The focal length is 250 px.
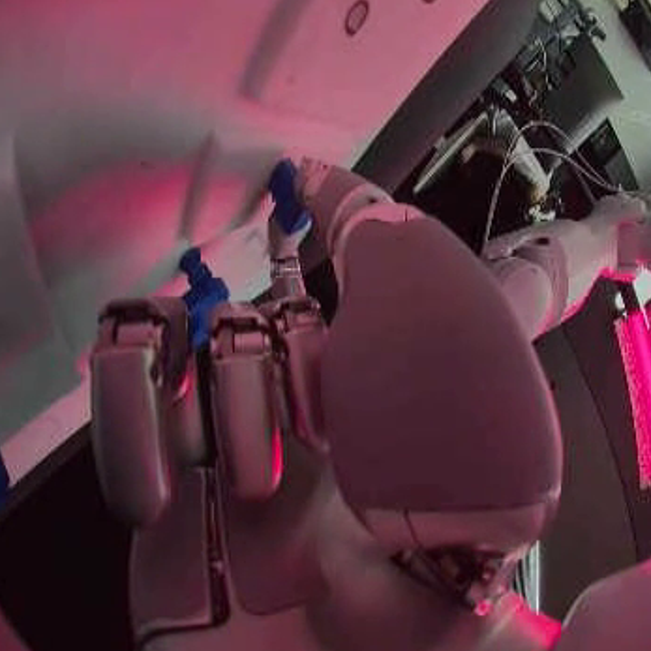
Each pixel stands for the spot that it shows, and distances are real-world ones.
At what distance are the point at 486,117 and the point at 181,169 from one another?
4.999ft

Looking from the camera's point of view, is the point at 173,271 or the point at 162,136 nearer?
the point at 162,136

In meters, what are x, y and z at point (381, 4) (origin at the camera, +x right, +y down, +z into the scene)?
(0.020, -0.100, 0.064)

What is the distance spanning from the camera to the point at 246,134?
0.087 m

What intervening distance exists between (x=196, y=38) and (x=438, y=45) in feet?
0.544

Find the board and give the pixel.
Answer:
(87, 186)

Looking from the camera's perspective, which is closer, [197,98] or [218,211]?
[197,98]

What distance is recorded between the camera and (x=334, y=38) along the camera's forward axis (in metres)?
0.068

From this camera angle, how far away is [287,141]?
0.109 metres

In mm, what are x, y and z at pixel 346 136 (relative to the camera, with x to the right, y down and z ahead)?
(13, -100, 146)

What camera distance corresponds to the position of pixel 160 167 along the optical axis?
71 mm

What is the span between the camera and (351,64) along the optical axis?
8.8 cm

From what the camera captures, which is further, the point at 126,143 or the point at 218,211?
the point at 218,211

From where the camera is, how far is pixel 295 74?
7.3 centimetres

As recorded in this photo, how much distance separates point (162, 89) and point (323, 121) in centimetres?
8.8

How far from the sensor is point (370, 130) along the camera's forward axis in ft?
0.551

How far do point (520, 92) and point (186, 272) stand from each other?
738 millimetres

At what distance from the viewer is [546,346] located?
5.852ft
